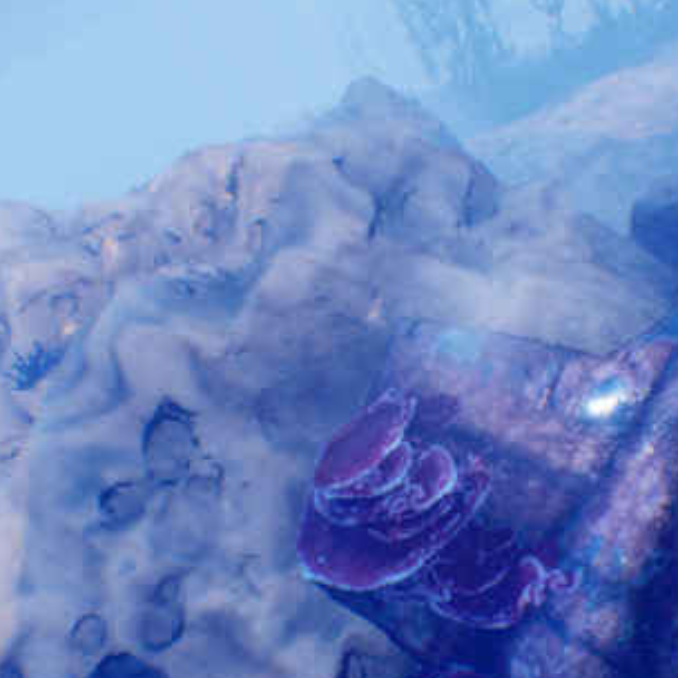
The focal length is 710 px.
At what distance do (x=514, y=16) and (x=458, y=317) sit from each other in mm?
39247

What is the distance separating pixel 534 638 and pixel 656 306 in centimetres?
419

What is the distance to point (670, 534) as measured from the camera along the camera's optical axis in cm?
465

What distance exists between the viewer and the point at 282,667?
20.3ft

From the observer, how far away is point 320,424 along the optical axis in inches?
296

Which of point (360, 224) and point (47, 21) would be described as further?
point (47, 21)

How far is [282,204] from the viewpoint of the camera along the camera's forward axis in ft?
26.0

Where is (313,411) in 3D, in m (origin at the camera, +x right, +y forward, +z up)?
(-0.22, 7.59, -0.79)

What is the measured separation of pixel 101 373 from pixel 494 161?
36.3ft

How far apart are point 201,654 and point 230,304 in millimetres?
3454

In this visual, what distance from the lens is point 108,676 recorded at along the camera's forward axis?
692 cm

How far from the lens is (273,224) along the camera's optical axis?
782 centimetres

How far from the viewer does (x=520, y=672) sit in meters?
4.89

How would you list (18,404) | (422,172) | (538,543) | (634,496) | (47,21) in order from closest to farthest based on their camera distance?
(634,496), (538,543), (422,172), (18,404), (47,21)

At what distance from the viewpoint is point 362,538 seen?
558 cm

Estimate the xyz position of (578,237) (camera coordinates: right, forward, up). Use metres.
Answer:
(2.70, 7.78, 1.11)

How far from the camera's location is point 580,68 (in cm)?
2204

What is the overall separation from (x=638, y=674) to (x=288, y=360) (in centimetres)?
446

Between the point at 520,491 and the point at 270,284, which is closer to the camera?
the point at 520,491

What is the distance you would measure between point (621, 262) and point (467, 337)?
3.63 metres

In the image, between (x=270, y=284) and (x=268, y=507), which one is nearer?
(x=268, y=507)

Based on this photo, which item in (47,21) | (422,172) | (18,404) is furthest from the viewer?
(47,21)

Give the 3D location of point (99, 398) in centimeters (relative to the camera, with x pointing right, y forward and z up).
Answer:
(-233, 752, -64)
